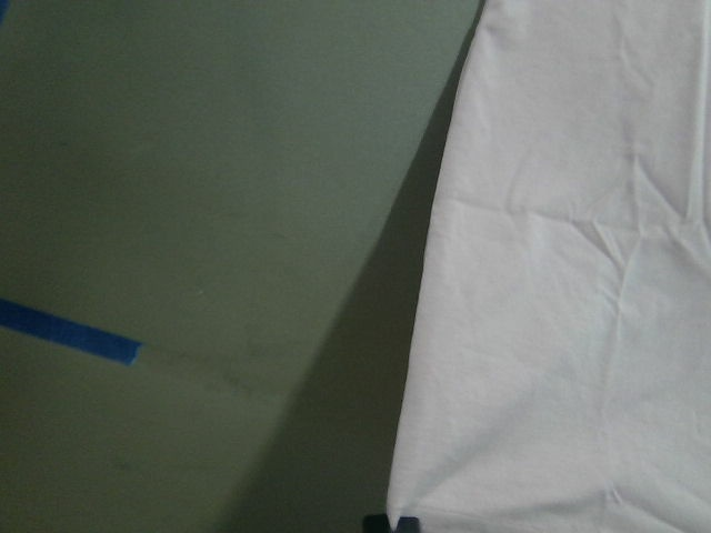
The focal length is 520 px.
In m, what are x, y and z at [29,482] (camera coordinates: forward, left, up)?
(0.199, 0.126, -0.083)

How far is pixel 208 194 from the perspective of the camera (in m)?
0.209

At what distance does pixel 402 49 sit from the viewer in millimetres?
222

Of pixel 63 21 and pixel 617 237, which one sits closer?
pixel 63 21

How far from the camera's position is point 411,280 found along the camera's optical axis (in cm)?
22.3

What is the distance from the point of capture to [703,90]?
244mm

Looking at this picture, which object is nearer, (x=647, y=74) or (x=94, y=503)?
(x=94, y=503)

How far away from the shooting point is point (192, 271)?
0.682 ft

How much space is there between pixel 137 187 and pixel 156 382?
0.078 m

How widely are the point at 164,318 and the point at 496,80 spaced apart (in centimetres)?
17.4

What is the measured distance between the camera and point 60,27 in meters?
0.198

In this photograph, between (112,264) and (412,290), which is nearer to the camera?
(112,264)

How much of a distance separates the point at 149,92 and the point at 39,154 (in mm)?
48

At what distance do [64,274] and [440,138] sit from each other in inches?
6.41

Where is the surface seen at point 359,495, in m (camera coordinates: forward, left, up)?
(0.221, -0.001, -0.097)

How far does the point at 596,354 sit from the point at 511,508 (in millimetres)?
78

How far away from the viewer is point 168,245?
0.677ft

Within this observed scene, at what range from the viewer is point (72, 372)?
201mm

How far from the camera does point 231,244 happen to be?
0.211 metres

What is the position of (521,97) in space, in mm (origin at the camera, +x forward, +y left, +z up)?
(231, -74, 77)
